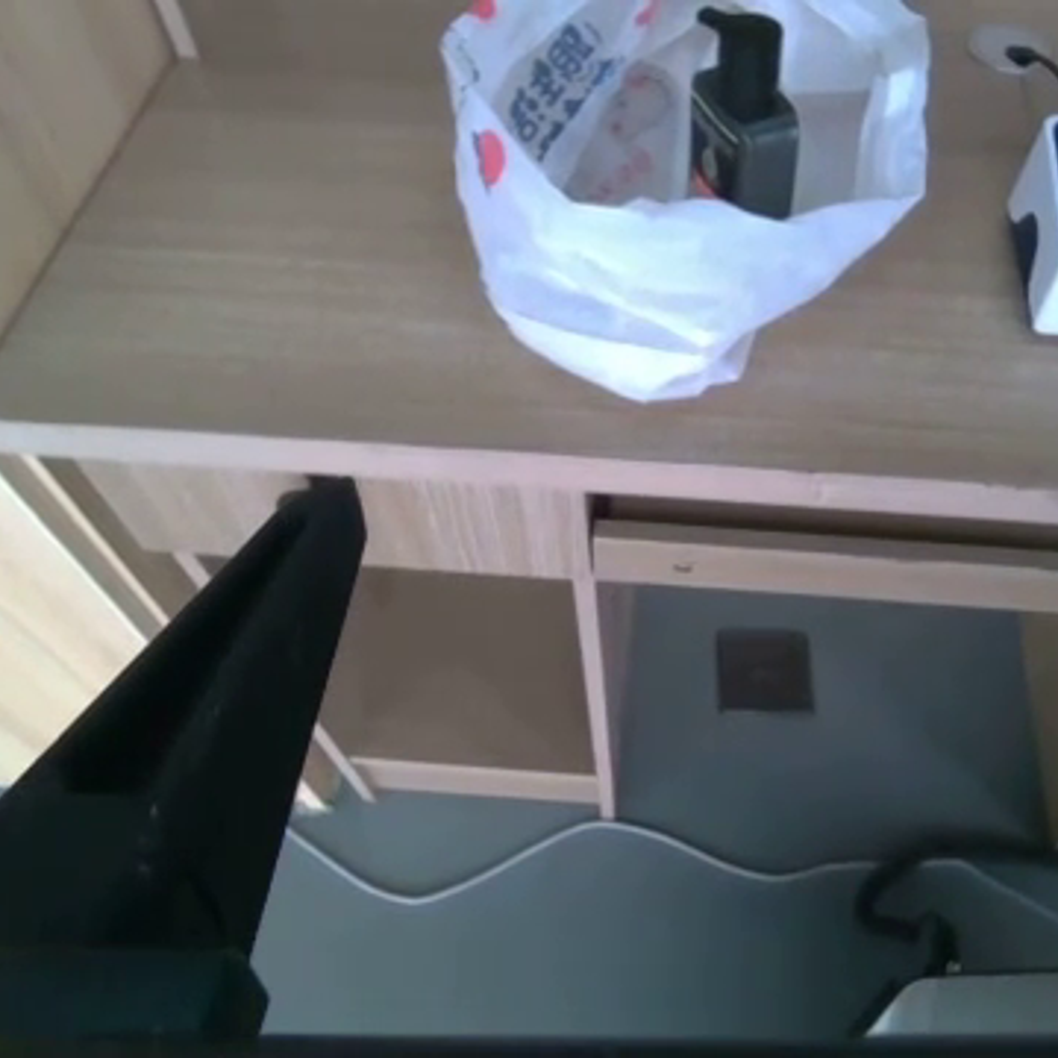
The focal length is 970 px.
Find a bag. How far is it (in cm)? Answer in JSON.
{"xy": [645, 239], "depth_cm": 44.4}
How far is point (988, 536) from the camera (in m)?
0.574
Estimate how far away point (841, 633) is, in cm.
123.5
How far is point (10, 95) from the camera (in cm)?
51.1
